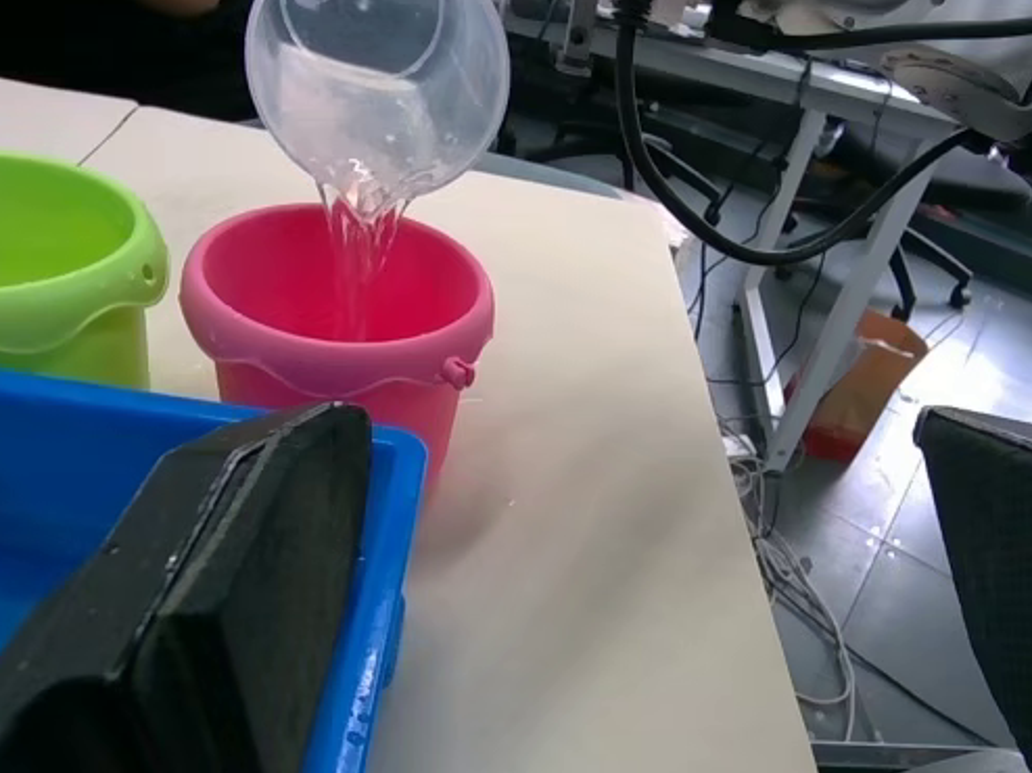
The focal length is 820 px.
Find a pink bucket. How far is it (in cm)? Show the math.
Pixel: (258, 278)
Edge pixels: (188, 256), (474, 375)
Span in the image = √((474 − 188)² + (375 − 256)²) = 310 px
Physical span ≈ 10.8 cm
Distance = focal length × physical span / span in the image = 820 × 10.8 / 310 = 28.6 cm
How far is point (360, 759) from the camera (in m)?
0.17
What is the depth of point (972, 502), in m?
0.09
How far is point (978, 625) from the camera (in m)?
0.09
